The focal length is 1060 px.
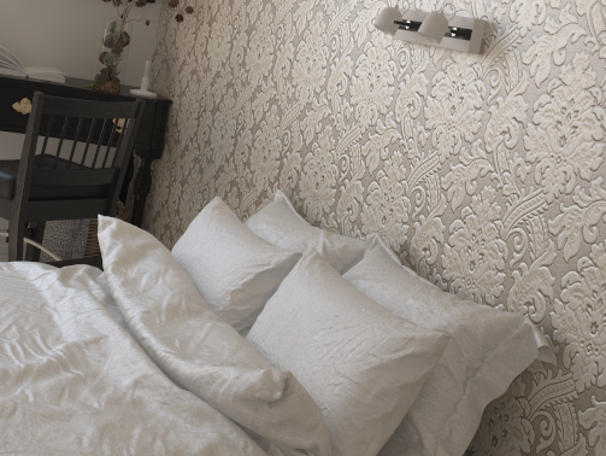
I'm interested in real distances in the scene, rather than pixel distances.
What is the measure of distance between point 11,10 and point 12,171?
103cm

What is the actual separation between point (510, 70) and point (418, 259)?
474mm

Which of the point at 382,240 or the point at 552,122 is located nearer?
the point at 552,122

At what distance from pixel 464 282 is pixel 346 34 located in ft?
2.80

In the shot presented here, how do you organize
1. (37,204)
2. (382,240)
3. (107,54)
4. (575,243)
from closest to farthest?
(575,243)
(382,240)
(37,204)
(107,54)

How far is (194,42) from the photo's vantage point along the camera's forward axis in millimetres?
3810

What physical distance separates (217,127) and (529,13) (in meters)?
1.63

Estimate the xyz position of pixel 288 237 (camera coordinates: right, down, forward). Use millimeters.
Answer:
(-36, 21, 2572)

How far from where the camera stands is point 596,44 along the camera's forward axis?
1891 millimetres

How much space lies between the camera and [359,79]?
8.73 ft

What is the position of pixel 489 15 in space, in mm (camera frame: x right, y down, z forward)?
(381, -436, 2187)

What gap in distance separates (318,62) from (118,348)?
114cm

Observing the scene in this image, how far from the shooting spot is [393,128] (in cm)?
249

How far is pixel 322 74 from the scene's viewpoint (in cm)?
285

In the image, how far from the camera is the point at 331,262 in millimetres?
2469

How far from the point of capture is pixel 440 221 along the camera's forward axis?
2.29m

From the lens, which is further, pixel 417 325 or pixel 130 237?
pixel 130 237

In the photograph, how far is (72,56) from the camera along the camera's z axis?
412cm

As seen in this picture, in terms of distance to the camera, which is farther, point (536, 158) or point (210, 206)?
point (210, 206)

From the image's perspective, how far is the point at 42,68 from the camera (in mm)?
3959

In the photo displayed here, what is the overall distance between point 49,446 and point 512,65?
3.72 ft

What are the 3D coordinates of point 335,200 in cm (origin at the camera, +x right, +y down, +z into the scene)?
(8, -7, 272)

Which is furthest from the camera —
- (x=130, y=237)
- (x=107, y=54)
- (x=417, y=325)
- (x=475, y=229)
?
(x=107, y=54)
